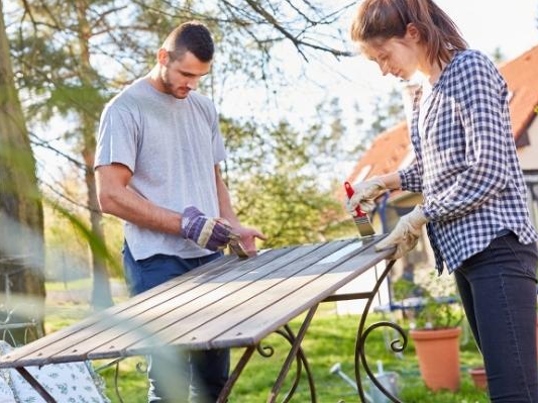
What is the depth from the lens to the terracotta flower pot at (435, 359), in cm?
472.7
